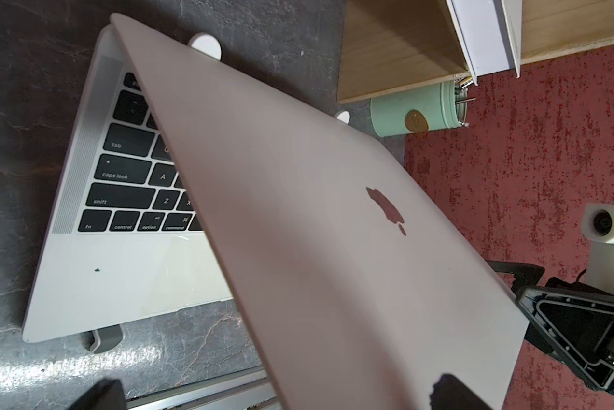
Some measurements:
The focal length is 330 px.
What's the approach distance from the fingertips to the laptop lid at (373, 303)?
The fingertips would draw even with the laptop lid at (373, 303) after a forward move of 4cm.
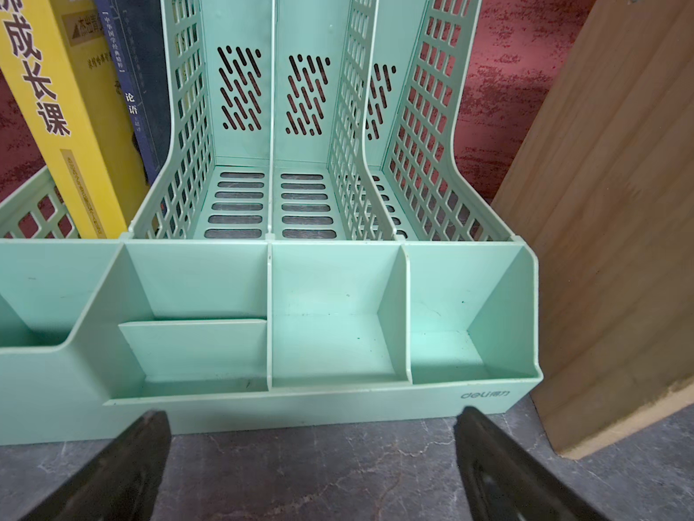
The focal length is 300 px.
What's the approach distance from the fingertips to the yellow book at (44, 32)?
The fingertips would draw even with the yellow book at (44, 32) after a forward move of 13cm.
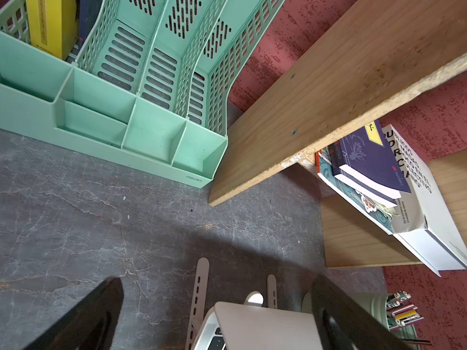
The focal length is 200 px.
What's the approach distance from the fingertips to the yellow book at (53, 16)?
The fingertips would draw even with the yellow book at (53, 16) after a forward move of 26cm.
